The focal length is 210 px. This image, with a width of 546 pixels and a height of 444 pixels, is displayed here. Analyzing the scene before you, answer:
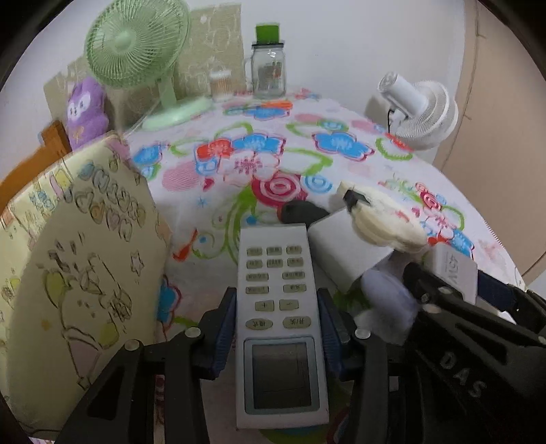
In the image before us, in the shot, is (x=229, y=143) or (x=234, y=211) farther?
(x=229, y=143)

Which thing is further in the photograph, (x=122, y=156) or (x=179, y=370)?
(x=122, y=156)

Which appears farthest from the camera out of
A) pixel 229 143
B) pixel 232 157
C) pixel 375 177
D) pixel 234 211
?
pixel 229 143

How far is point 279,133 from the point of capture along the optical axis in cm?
27.0

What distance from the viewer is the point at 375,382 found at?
4.9 cm

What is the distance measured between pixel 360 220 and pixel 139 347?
136 mm

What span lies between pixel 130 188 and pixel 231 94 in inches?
18.32

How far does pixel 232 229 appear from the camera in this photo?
164mm

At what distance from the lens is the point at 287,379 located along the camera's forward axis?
80mm

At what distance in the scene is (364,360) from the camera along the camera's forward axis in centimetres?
6.1

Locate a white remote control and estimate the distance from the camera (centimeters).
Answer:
(278,318), 10.1 centimeters

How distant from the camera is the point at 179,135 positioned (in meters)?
0.30

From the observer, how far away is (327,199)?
0.18 m

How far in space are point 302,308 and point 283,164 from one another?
0.16m

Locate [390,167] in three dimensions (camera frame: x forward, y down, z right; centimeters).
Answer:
(21.6, -8.6, 14.0)

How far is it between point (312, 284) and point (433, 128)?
2.130 feet

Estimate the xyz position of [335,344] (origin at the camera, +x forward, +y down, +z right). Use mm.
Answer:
(73, 42, 24)

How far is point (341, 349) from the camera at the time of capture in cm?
6.8
